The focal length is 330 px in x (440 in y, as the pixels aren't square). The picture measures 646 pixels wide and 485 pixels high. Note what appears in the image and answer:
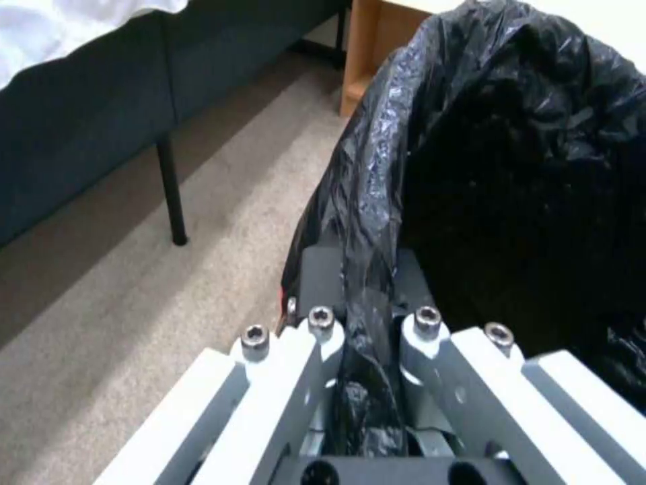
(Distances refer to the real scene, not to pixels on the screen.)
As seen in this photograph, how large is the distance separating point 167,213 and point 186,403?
0.69m

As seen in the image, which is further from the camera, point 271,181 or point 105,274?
point 271,181

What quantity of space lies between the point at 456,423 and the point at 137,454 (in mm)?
68

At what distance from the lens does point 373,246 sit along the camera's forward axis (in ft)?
0.32

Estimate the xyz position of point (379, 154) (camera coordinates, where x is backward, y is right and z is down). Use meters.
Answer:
(-0.109, 0.019, -0.022)

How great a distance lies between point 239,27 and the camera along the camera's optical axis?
60.4 centimetres

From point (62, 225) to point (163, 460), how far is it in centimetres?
74.6

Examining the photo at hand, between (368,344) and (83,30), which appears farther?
(83,30)

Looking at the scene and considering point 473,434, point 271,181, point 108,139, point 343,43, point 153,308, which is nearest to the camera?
point 473,434

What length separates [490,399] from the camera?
2.58 inches

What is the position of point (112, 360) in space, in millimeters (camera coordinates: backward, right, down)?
(-480, -308, 129)

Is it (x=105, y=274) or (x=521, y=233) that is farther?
(x=105, y=274)

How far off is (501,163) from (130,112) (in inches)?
17.55

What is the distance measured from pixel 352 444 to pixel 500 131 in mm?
151

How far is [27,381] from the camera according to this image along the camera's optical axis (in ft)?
1.46

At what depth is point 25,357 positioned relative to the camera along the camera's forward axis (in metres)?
0.47

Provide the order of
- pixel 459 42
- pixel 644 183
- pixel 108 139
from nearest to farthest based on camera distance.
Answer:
pixel 459 42
pixel 644 183
pixel 108 139

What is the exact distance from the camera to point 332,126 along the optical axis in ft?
3.36

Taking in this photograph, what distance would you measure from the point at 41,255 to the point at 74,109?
0.34 m

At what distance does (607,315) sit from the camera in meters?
0.19

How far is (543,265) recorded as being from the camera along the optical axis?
0.654 ft

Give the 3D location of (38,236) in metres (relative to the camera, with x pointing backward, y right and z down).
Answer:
(-0.610, -0.531, -0.009)

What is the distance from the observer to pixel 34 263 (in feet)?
1.87
